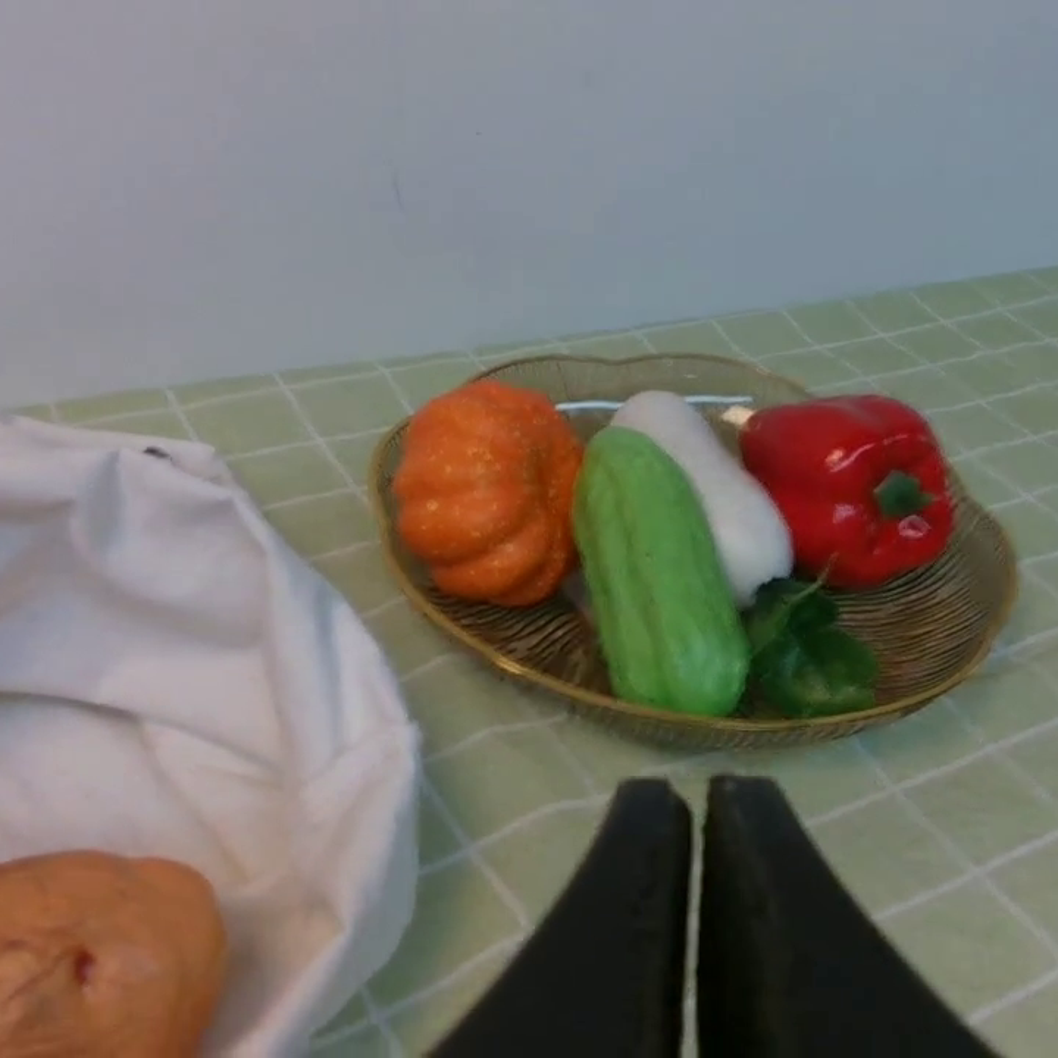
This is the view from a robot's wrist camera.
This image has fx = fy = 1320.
the cucumber at column 673, row 641 - width	4.6 centimeters.
camera range to the cucumber at column 673, row 641	42.7 centimeters.
